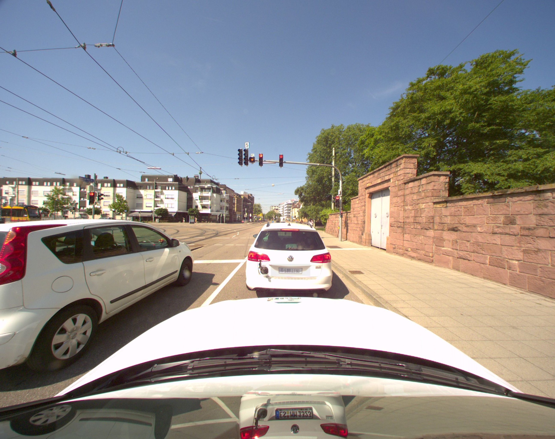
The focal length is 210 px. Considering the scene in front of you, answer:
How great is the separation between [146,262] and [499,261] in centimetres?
698

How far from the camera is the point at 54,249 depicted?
6.91 ft

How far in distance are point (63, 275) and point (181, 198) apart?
7277 cm

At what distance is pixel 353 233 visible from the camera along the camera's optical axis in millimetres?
13650

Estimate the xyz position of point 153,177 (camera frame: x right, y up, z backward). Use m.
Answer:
(-41.91, 13.24, -68.25)

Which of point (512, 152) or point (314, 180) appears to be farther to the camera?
point (314, 180)

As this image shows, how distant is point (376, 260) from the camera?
23.3 feet

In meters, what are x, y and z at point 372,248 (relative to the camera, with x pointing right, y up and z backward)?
(4.55, -1.49, -10.38)

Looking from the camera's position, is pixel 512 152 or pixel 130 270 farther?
pixel 512 152

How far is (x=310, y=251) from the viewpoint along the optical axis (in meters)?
3.76

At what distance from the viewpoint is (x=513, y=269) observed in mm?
4194

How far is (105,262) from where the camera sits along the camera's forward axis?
8.81ft

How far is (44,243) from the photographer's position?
212 centimetres

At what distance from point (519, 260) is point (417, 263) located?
266 centimetres

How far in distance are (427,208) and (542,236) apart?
2.94 m

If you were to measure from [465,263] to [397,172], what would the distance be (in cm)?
429

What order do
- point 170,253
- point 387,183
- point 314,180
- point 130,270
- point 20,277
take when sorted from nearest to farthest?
point 20,277
point 130,270
point 170,253
point 387,183
point 314,180

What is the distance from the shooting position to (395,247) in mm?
8395

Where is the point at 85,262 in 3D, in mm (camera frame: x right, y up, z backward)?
(-2317, -510, -2454)

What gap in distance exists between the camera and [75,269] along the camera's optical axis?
231cm

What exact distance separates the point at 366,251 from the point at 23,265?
9.58m

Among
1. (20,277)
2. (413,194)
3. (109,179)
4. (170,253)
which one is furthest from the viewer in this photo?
(109,179)

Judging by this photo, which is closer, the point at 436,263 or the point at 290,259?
the point at 290,259
